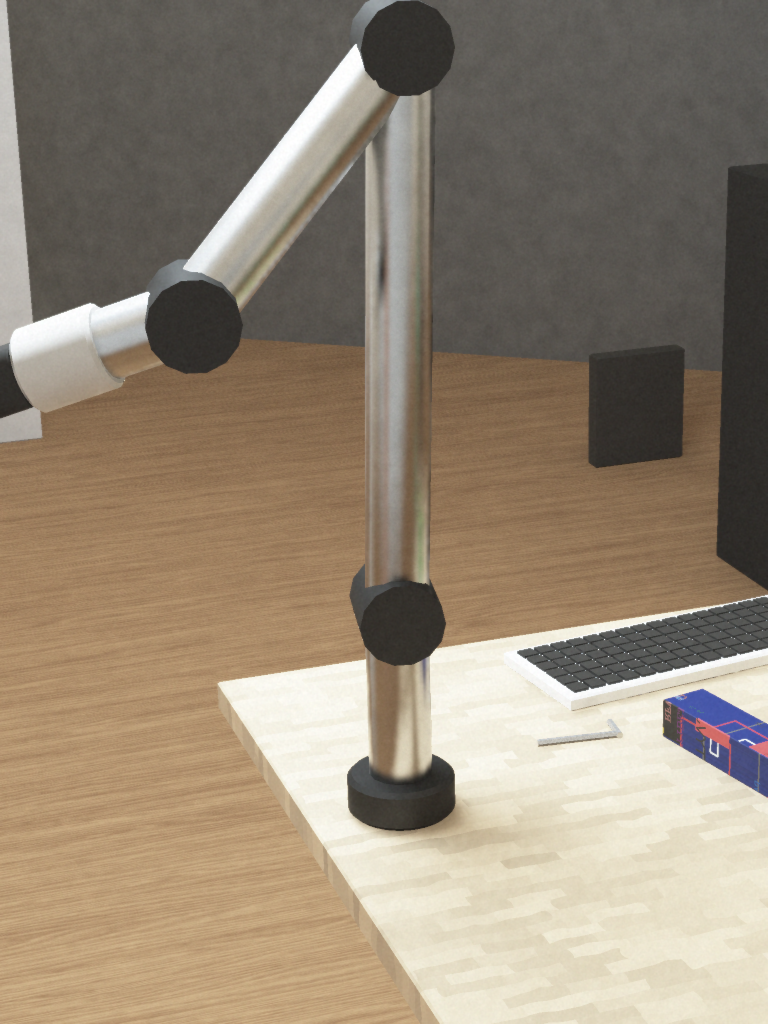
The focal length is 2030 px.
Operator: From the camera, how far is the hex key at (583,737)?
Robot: about 185 centimeters
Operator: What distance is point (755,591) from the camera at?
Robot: about 402 centimeters
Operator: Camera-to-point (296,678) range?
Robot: about 201 centimeters
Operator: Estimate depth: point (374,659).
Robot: about 168 centimeters
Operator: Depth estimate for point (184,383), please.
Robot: about 561 centimeters
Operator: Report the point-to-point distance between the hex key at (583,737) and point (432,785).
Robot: about 21 centimeters
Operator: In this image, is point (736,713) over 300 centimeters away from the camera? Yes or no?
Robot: no
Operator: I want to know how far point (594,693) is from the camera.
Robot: about 192 centimeters
